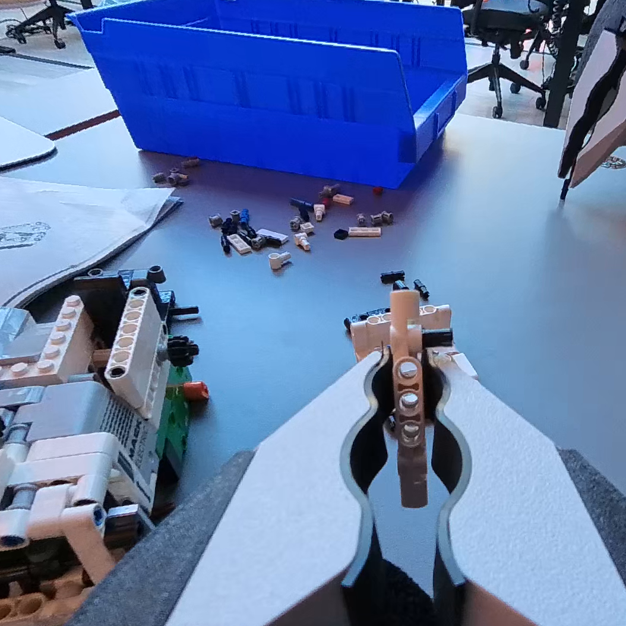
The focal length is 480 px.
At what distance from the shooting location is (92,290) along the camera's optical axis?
21.7cm

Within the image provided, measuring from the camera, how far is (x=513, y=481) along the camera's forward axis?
3.09 inches

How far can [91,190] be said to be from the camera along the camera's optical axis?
46.8 centimetres

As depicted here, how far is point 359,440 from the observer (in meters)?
0.096

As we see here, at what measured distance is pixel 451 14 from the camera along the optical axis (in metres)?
0.530

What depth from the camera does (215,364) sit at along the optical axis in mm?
278

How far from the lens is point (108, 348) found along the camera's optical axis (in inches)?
9.12

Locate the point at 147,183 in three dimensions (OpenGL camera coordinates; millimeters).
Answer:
(-133, 99, -484)

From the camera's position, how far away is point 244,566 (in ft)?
0.229

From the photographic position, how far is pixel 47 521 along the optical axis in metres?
0.135
